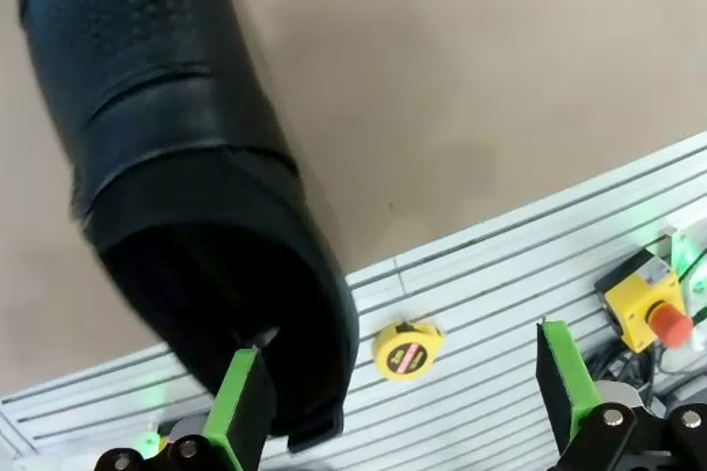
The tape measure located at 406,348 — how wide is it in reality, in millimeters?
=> 60 millimeters
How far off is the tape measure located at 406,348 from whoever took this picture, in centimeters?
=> 44.6 centimeters
